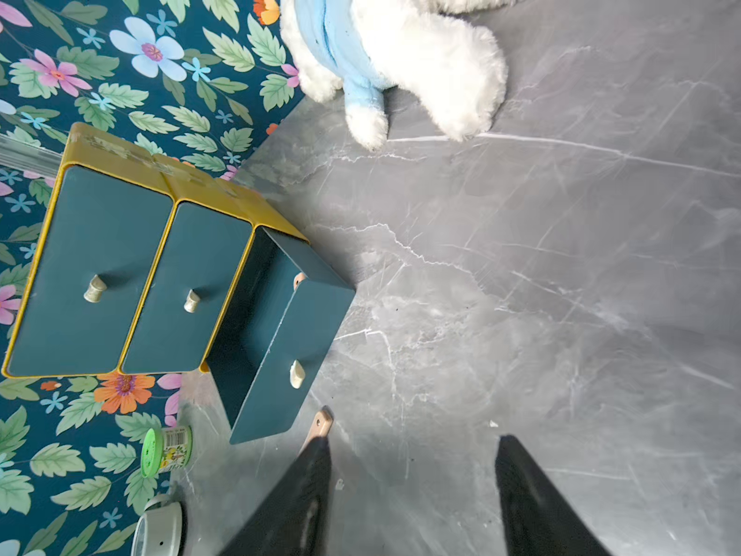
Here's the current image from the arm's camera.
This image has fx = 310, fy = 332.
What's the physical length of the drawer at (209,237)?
0.182 m
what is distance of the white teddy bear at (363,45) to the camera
0.282 m
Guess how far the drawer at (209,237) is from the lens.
0.327 m
